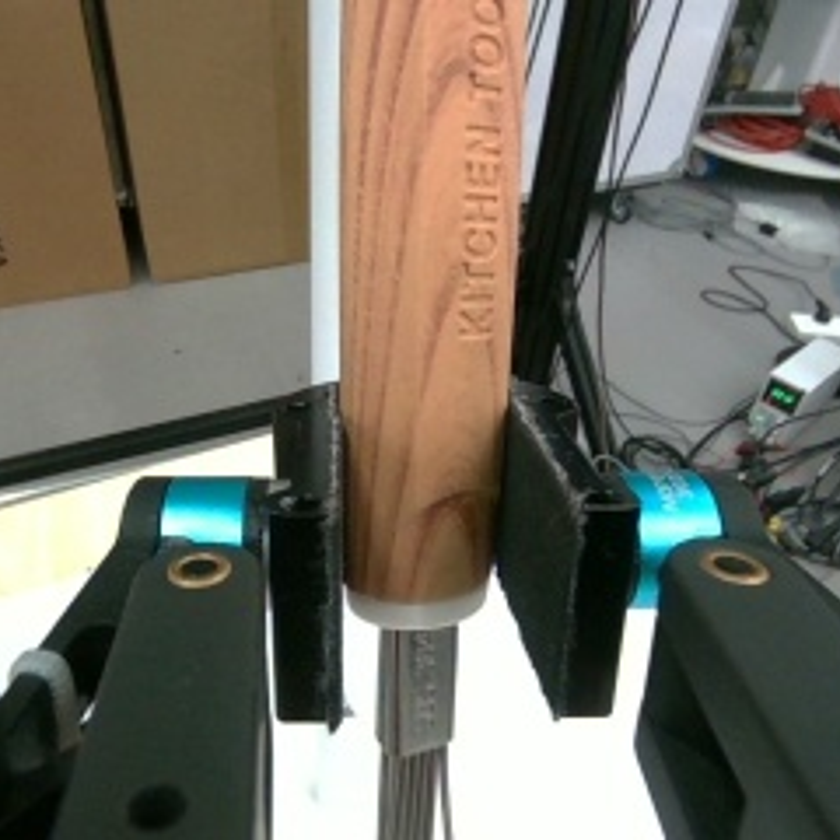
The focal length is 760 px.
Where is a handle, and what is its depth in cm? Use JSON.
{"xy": [425, 299], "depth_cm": 9.2}
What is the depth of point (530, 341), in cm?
152.7
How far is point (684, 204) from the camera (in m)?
2.45
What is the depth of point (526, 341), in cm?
153.2
